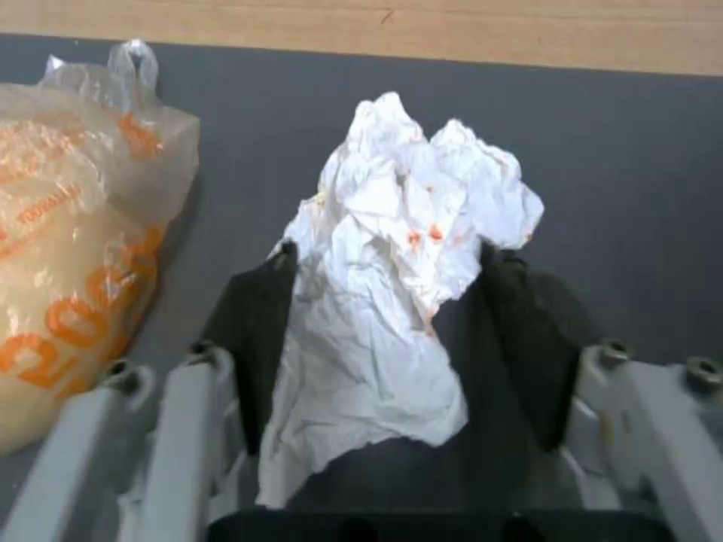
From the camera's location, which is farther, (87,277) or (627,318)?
(627,318)

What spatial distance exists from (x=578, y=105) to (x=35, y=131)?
192 millimetres

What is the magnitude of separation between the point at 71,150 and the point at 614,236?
0.550ft

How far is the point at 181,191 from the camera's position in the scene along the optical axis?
11.8 cm

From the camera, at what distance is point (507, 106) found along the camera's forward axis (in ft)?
0.531

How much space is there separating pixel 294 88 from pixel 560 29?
14.0 centimetres

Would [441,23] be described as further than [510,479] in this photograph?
Yes

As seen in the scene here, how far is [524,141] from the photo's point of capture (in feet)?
0.498

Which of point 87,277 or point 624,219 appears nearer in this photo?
point 87,277

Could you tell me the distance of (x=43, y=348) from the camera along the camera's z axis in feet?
0.292

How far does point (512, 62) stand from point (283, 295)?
14.4 cm

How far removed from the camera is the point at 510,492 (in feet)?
0.321

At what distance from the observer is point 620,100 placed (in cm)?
16.2

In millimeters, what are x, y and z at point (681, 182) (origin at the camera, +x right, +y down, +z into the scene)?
(123, -26, 140)

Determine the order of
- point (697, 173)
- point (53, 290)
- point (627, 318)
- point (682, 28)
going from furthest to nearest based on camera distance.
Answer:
point (682, 28), point (697, 173), point (627, 318), point (53, 290)

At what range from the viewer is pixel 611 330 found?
11.4 centimetres

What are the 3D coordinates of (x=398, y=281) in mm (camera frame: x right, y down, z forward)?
(10, 2, 109)

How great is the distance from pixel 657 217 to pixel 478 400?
0.290 ft

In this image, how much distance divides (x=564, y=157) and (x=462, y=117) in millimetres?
43

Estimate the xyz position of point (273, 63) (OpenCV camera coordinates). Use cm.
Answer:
(-4.5, -7.8, 18.3)

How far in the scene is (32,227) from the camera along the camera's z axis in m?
0.084

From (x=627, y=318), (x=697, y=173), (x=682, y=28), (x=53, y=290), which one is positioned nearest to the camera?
(x=53, y=290)

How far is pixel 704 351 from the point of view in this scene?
0.111 metres
